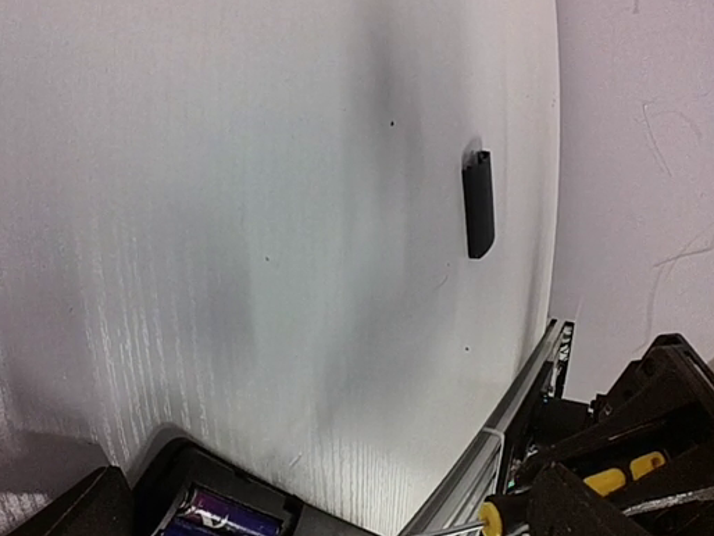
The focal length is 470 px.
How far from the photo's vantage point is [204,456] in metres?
0.11

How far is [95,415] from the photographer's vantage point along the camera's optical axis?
3.47 inches

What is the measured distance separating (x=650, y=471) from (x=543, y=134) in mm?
376

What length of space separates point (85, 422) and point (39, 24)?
0.268ft

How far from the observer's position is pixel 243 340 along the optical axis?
12.6 cm

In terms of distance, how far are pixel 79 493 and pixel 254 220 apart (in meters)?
0.08

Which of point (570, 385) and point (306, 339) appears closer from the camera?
point (306, 339)

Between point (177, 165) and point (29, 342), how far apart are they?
0.164ft

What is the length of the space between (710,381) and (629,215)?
1.472ft

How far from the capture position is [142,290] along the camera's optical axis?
9.6 cm

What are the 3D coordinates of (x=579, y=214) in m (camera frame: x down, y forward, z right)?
(-0.070, 0.582, 0.298)

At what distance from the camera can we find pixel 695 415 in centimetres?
15.1

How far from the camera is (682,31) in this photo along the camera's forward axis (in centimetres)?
45.5

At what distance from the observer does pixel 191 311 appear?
10.9 centimetres

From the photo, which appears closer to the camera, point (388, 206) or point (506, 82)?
point (388, 206)

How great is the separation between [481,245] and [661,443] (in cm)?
15.6

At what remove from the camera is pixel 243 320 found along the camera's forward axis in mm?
125

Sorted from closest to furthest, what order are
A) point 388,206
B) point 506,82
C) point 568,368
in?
point 388,206, point 506,82, point 568,368

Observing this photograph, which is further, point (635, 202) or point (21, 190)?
point (635, 202)

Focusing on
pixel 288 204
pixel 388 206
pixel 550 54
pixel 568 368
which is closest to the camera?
pixel 288 204

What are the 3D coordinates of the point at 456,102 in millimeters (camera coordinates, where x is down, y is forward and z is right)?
(-86, 234, 53)

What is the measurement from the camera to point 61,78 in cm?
7.3

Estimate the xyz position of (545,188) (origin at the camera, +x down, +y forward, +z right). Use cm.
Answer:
(-8.3, 46.9, 19.9)
